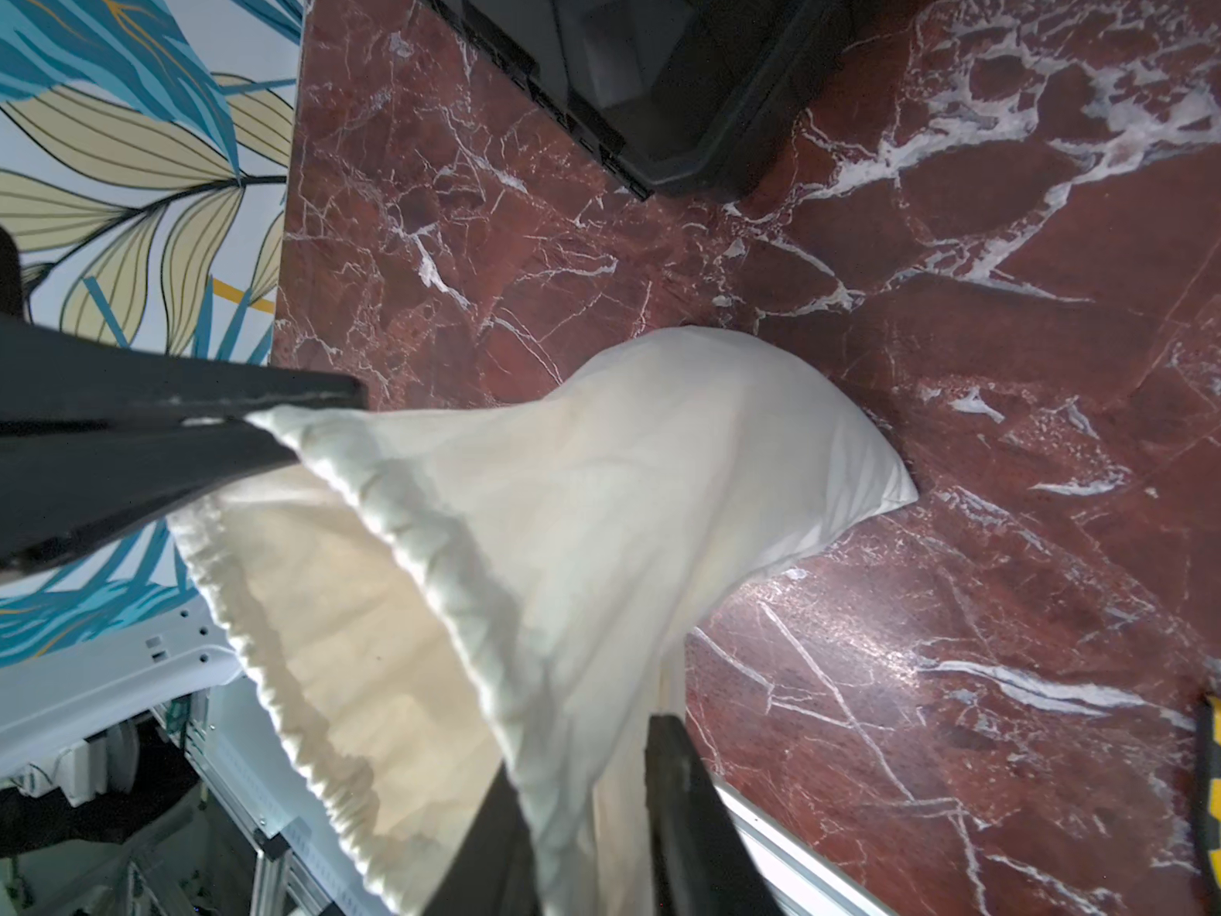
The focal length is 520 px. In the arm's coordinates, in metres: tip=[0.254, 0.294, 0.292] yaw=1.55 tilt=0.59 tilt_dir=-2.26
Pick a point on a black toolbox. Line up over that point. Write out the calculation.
Black toolbox: pixel (675, 76)
Where the gripper would land: (799, 482)
Gap right in the picture ≈ -0.031 m
Gap up in the picture ≈ 0.167 m
Picture right, in the arm's axes = (cos(yaw), sin(yaw)) = (cos(1.55), sin(1.55)) = (0.021, 1.000)
Picture up, in the arm's axes = (-sin(yaw), cos(yaw)) = (-1.000, 0.021)
Move = gap right * picture right + gap up * picture up = -0.031 * (0.021, 1.000) + 0.167 * (-1.000, 0.021) = (-0.168, -0.027) m
Target = tip + move = (0.254, 0.294) + (-0.168, -0.027) = (0.086, 0.267) m
Length of the move = sqrt((-0.168)^2 + (-0.027)^2) = 0.170 m
Lined up before the move (within 0.02 m)? 0.170 >= 0.02, so no
